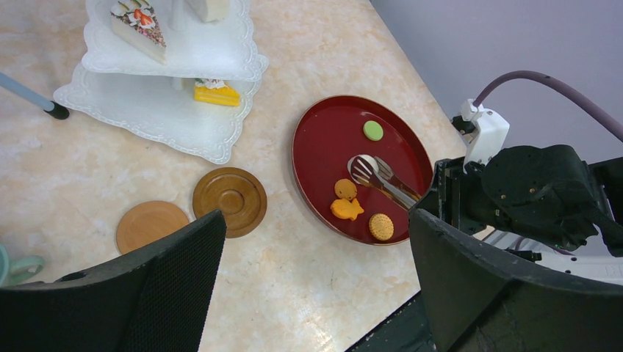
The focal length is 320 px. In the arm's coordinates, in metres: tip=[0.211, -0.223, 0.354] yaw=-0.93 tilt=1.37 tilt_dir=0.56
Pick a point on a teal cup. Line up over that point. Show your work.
Teal cup: at (18, 269)
Where the gripper would land: (220, 297)
Offset right in the picture ≈ -0.209 m
Offset up in the picture ≈ 0.010 m
Picture right, in the arm's axes = (cos(yaw), sin(yaw)) = (cos(-0.93), sin(-0.93)) = (0.598, -0.802)
Picture up, in the arm's axes = (-sin(yaw), cos(yaw)) = (0.802, 0.598)
Move = offset right × picture right + offset up × picture up = -0.209 × (0.598, -0.802) + 0.010 × (0.802, 0.598) = (-0.117, 0.174) m
Target = tip + move = (0.211, -0.223) + (-0.117, 0.174) = (0.094, -0.049) m
Distance to move = √((-0.117)² + 0.174²) = 0.210 m
Lined up before the move (within 0.02 m)? 0.210 ≥ 0.02, so no
